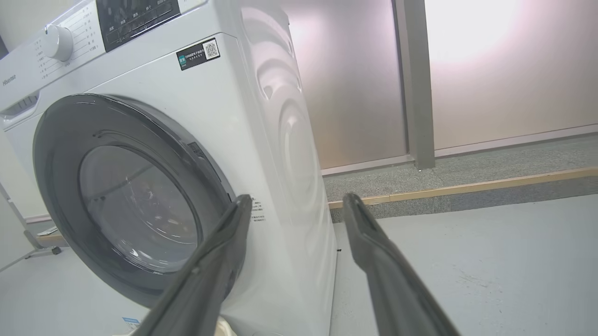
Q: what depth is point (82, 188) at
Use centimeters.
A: approximately 50.2cm
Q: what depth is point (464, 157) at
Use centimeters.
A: approximately 116.1cm
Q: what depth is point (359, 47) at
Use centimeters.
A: approximately 112.2cm
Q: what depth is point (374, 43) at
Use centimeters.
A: approximately 110.5cm
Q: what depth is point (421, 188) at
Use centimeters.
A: approximately 101.3cm
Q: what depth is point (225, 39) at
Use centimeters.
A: approximately 33.8cm
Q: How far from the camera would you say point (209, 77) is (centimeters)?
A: approximately 34.4cm
